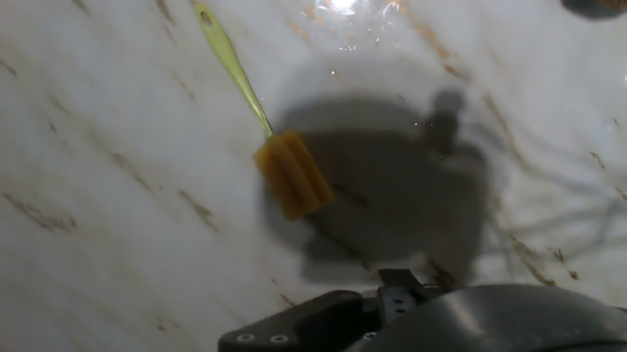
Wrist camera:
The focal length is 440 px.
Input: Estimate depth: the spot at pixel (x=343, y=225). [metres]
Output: ~0.436 metres
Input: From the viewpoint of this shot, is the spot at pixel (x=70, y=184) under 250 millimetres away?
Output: no
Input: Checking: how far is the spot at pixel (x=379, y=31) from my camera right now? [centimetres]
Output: ~38.3 centimetres
